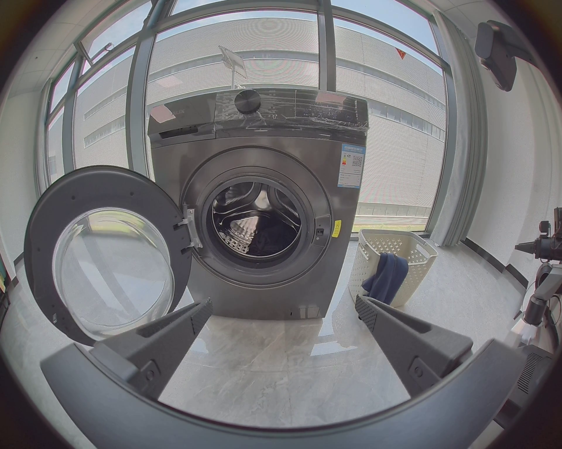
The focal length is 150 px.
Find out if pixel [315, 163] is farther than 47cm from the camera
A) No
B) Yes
A)
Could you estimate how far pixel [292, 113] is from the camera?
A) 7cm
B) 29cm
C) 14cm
B)
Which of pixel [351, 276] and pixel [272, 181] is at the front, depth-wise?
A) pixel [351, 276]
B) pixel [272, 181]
B)
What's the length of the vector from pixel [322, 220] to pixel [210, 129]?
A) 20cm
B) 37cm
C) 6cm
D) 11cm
B)
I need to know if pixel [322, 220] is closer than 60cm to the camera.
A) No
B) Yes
B)
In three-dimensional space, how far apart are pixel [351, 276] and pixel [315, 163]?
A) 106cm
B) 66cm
B)
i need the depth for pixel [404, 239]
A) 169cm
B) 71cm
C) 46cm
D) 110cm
B)
